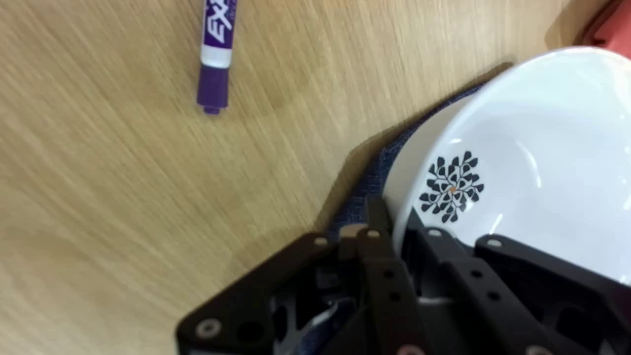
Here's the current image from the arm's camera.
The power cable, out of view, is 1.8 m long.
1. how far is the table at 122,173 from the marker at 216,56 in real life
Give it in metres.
0.09 meters
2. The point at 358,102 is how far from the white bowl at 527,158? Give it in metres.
0.12 meters
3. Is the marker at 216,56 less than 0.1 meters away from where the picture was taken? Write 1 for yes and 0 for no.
0
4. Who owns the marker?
Can't tell from the photo
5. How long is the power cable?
The power cable is 1.8 m long.
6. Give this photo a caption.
Gripper at a bowl's rim
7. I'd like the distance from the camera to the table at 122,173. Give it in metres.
0.22 meters
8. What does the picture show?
A black gripper is at the rim of a white bowl with a dark plant-like design, on a light wood-grain surface with a purple-capped marker nearby.
